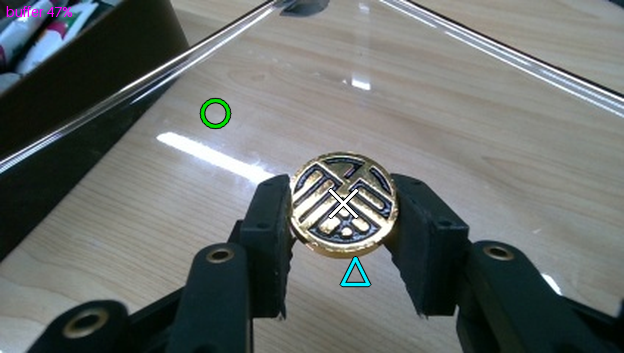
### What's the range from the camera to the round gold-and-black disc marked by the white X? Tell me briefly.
The depth is 0.090 meters.

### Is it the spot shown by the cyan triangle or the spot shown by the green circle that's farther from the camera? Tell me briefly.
The more distant is the spot shown by the green circle.

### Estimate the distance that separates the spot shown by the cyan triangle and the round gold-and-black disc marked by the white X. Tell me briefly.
Roughly 0.081 meters.

